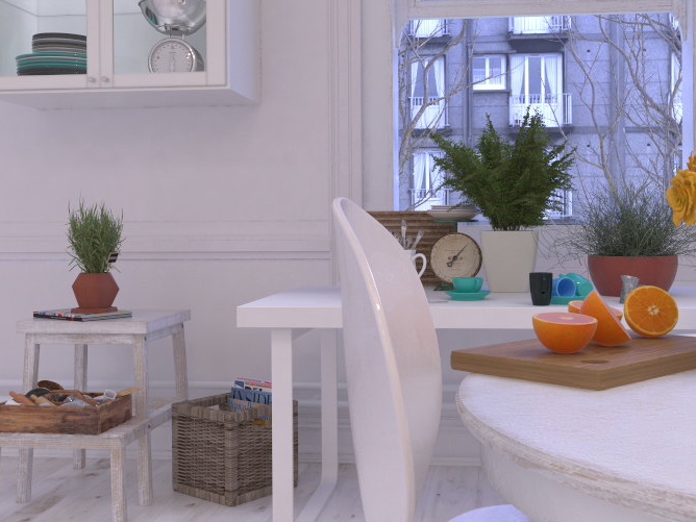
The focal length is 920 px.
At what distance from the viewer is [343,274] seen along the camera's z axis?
864 mm

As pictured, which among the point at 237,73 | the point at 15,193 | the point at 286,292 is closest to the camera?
the point at 286,292

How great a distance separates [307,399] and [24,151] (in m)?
1.36

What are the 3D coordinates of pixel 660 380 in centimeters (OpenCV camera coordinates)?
(37, 14, 107)

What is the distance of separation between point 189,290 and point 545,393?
2.43 meters

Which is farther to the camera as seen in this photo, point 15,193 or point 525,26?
point 525,26

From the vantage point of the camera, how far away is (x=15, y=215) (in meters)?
3.40

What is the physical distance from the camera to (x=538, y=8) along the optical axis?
3209mm

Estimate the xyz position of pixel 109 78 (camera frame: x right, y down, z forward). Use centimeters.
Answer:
(-74, -57, 291)

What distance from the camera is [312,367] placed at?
3252mm

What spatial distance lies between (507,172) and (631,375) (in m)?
1.53

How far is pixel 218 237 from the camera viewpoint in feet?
10.7

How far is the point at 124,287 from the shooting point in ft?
11.0

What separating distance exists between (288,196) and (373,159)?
325mm

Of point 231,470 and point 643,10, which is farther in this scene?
point 643,10

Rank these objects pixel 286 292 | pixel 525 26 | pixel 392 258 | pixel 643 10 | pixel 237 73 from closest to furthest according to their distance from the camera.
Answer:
pixel 392 258, pixel 286 292, pixel 237 73, pixel 643 10, pixel 525 26

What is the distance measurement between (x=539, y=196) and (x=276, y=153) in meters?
1.10

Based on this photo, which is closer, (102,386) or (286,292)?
(286,292)

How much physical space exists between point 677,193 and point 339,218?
0.58 metres

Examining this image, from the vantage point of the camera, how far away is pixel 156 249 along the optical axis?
10.8ft

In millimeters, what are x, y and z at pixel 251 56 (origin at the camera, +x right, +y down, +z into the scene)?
(-324, -689, 3117)

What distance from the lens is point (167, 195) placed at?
3.31 metres

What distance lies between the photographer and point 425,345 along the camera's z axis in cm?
115
